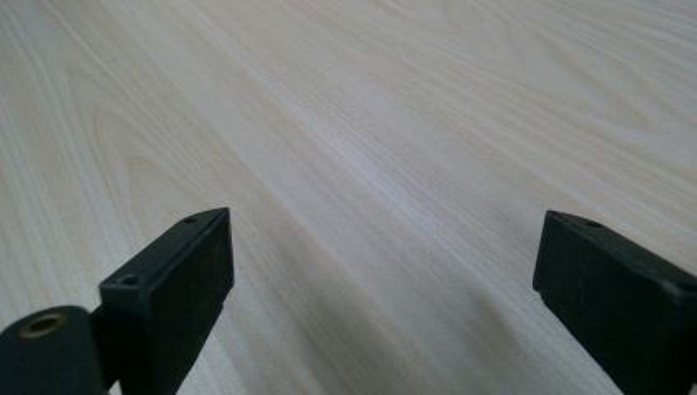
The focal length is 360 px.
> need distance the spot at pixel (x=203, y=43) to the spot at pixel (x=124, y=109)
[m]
~0.055 metres.
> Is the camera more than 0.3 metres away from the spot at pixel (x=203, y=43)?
Nope.
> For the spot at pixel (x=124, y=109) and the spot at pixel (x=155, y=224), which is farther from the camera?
The spot at pixel (x=124, y=109).
